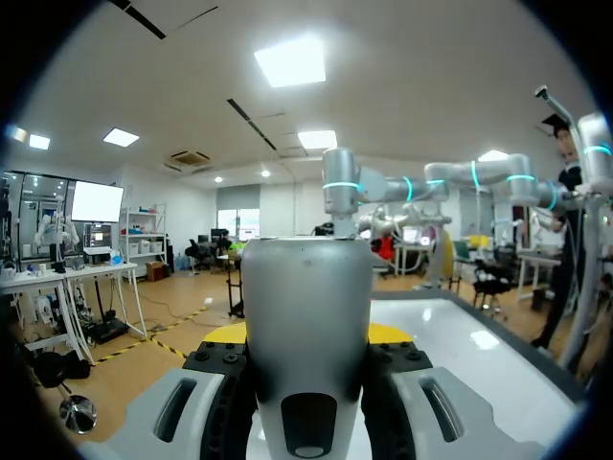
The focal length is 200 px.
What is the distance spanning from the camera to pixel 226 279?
4095mm

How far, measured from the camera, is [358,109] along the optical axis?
2240mm

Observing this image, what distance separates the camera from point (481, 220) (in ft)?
11.455

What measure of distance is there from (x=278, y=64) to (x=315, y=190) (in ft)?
12.078

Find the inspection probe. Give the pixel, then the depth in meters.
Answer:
[306,288], 0.064 meters

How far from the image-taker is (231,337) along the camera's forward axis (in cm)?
8.1

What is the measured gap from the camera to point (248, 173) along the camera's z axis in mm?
4615

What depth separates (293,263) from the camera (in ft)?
0.212

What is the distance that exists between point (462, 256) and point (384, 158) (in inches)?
102.10

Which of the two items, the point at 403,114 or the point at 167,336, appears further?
the point at 403,114

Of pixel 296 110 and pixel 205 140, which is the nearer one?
pixel 296 110

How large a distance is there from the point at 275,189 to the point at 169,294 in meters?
3.582

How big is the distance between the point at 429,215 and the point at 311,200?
341.9 cm

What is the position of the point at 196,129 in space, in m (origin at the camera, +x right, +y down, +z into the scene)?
(-1.748, -1.638, 2.425)

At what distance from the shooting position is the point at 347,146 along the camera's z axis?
340.6cm

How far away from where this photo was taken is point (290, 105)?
2182 millimetres

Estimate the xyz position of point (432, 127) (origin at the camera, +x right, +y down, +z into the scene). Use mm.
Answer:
(1842, -1661, 2359)

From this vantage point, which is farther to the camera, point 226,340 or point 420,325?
point 420,325
